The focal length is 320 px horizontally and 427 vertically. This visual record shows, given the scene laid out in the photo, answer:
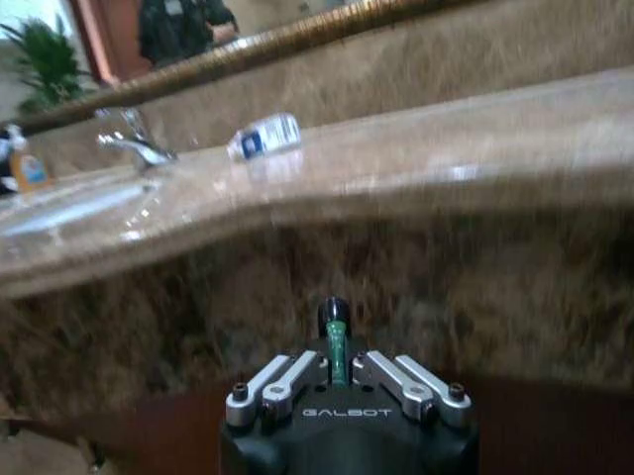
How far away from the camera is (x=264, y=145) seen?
0.605m

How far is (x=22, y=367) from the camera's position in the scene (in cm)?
48.1

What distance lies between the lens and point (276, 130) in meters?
0.592

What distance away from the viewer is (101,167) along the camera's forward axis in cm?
101.4
